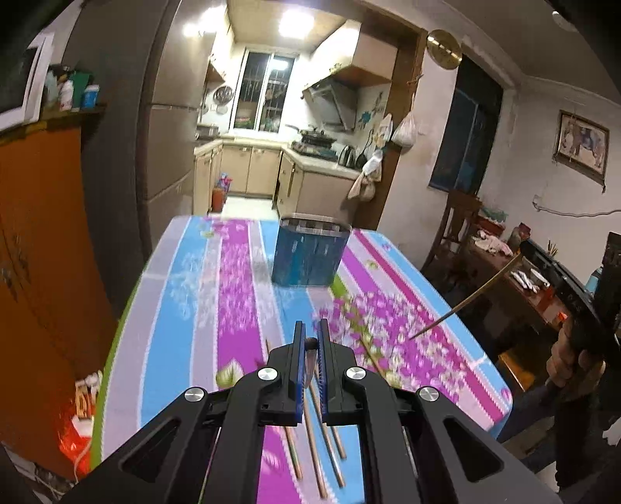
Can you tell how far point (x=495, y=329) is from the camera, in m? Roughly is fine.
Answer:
about 1.39 m
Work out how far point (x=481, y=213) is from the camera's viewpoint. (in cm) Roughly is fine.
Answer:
about 182 cm
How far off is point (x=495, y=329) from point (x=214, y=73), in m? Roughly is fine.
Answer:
about 3.74 m
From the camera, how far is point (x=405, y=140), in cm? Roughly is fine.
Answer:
about 137 cm
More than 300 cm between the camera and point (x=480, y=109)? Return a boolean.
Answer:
false
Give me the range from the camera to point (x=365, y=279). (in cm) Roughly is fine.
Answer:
about 62 cm
